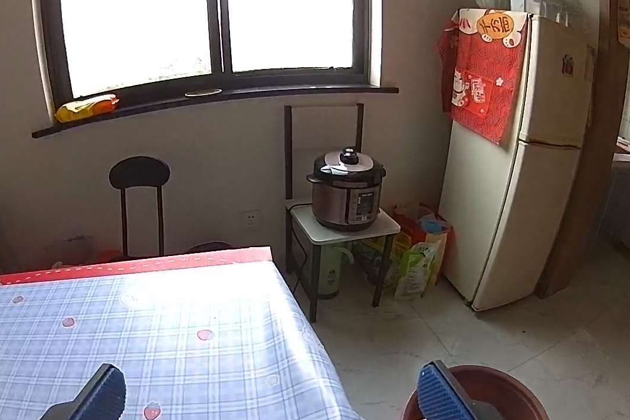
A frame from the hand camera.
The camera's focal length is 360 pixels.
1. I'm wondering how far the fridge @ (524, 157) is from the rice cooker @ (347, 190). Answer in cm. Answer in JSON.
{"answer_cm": 73.2}
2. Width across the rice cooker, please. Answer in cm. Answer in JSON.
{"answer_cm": 27.0}
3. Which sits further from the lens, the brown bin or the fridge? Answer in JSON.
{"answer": "fridge"}
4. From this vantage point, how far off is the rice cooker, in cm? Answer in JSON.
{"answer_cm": 127.0}
